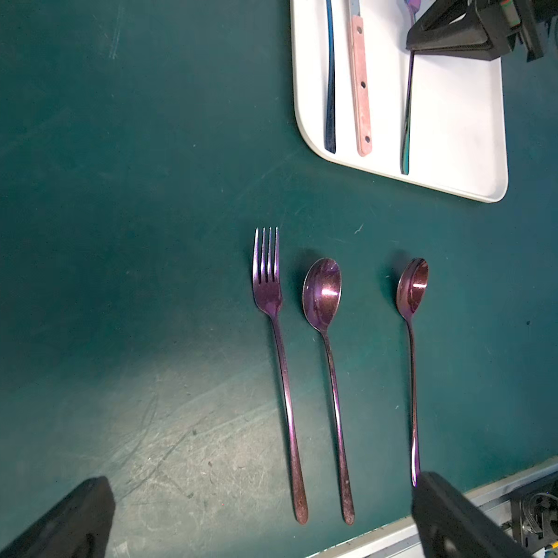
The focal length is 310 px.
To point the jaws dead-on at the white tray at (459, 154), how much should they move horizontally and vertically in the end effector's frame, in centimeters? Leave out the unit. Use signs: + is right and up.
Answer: [22.0, 5.9]
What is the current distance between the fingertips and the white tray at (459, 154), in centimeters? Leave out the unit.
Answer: 39.0
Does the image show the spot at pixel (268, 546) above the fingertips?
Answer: no
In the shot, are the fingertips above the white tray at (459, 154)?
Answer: no
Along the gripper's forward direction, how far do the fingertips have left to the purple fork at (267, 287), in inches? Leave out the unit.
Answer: 5.9
